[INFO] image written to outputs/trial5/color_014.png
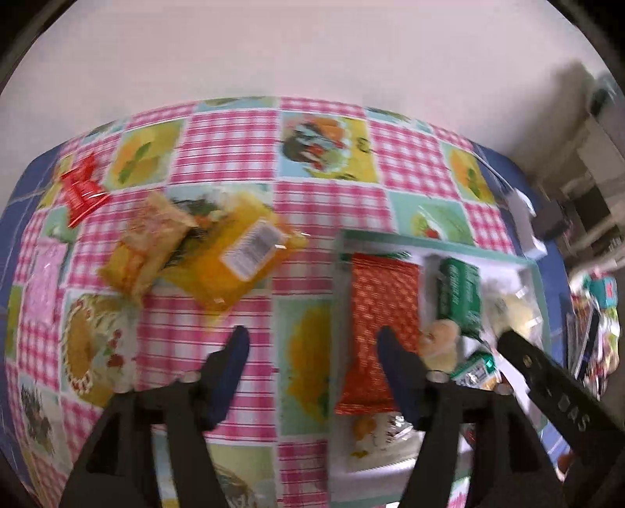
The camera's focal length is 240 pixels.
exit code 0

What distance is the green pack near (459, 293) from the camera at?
19.0cm
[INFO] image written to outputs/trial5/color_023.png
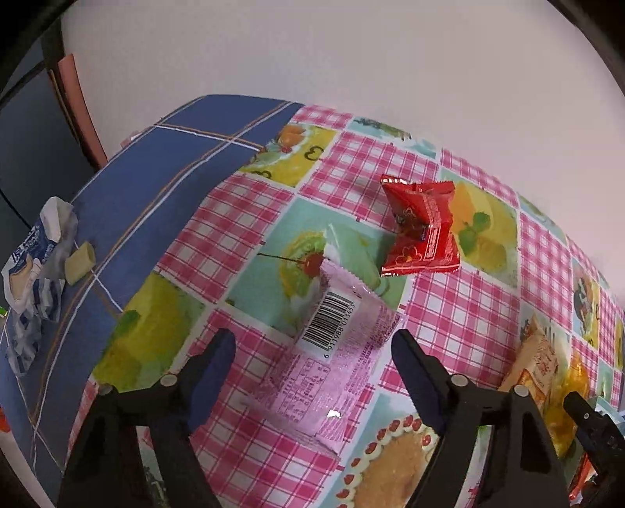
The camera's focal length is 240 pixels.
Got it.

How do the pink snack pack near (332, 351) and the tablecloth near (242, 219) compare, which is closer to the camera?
the pink snack pack
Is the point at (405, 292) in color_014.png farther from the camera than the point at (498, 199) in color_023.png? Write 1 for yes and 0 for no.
0
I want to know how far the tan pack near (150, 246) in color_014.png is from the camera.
16.5cm
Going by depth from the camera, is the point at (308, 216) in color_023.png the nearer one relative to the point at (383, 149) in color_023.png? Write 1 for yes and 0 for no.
1
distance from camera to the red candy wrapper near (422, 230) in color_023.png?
15.5cm
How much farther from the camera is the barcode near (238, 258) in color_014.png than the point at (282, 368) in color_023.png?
4.2cm
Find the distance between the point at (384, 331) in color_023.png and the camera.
12.8cm
